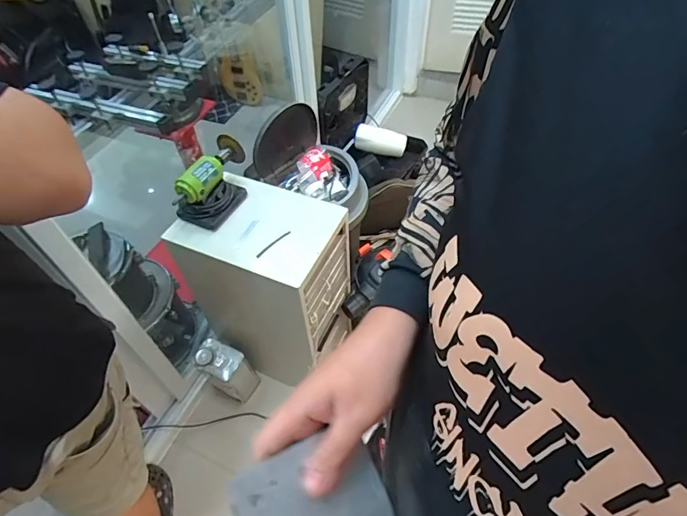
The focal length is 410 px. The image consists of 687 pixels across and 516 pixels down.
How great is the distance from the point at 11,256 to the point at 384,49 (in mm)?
2424

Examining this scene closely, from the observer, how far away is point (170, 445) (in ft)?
4.499

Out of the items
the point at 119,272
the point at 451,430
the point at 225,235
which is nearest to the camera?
the point at 451,430

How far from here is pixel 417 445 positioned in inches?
12.41

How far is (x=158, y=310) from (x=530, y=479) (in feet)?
4.856

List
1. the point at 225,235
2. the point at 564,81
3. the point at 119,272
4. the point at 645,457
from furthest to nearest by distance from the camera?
the point at 119,272
the point at 225,235
the point at 564,81
the point at 645,457

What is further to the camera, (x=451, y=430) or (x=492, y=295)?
(x=451, y=430)

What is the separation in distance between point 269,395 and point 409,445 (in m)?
1.301

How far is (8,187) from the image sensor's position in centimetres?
45.1

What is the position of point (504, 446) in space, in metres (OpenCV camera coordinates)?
(0.091, 0.107, 0.235)

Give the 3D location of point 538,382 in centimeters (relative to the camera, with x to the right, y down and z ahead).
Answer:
(9.9, 6.3, 21.1)

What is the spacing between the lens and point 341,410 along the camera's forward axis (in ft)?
1.030

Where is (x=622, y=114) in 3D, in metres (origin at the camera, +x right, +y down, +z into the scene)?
(0.121, -0.062, 0.179)

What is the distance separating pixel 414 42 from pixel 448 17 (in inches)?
8.65

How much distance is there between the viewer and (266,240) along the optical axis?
3.413 ft

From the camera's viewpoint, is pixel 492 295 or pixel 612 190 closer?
pixel 612 190

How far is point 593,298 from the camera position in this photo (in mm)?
189

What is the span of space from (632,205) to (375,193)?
148.5 cm

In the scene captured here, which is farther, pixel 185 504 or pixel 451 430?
pixel 185 504

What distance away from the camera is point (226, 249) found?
39.64 inches

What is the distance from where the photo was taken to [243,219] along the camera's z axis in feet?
3.546

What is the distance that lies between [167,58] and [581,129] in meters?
1.439

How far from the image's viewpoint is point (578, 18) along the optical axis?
0.644 ft
